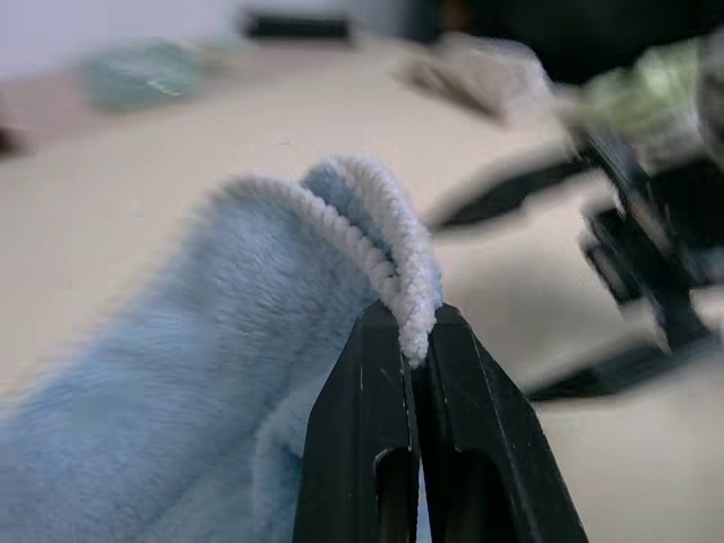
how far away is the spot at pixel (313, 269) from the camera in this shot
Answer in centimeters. 10.9 centimeters
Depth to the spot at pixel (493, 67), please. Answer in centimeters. 53.7 centimeters
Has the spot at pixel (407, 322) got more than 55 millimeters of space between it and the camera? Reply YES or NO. YES
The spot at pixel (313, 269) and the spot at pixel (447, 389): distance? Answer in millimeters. 52 millimeters
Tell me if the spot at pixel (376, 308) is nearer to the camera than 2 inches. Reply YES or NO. NO
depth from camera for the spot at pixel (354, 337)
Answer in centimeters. 7.3 centimeters
